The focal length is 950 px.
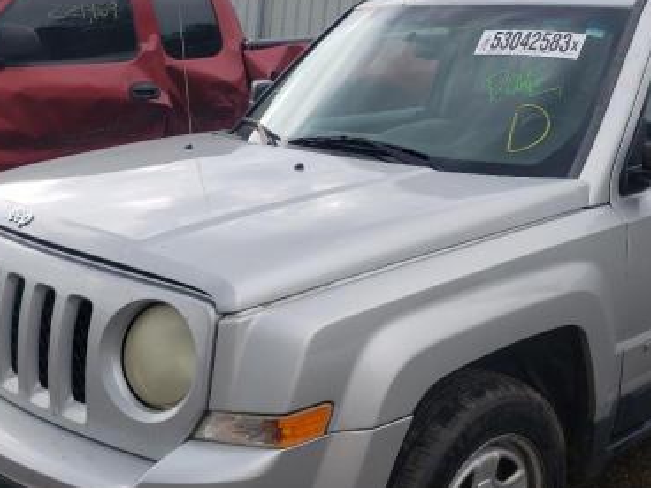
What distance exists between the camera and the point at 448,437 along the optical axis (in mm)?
2283

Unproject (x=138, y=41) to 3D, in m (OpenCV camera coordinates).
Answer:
(-1.19, -1.30, 6.25)

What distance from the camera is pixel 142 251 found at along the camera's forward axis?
2.23 metres

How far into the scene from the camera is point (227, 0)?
6.85 meters

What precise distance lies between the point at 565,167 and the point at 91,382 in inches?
59.2

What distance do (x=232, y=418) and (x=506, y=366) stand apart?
0.93 meters

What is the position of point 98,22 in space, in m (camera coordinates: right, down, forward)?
(-1.42, -1.39, 6.16)

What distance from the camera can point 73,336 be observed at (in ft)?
7.51

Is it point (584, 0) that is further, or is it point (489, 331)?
point (584, 0)

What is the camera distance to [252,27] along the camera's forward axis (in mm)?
15016

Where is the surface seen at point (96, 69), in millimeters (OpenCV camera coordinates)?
(-1400, -1067, 6011)

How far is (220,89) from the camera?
6.55 m

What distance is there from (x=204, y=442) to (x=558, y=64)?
1756mm

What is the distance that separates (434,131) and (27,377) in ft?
4.90

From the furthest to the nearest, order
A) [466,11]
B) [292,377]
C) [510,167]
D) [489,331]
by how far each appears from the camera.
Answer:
[466,11] → [510,167] → [489,331] → [292,377]

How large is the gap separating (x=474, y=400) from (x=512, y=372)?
12.9 inches

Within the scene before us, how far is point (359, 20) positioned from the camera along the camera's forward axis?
3.94m

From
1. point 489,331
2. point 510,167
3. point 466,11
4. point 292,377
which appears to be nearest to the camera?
point 292,377

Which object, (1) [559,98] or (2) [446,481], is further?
(1) [559,98]

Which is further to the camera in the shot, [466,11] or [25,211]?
[466,11]

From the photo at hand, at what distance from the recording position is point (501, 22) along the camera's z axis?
3331 millimetres

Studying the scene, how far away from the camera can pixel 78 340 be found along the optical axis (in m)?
2.32

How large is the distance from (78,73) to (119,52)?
1.17 ft
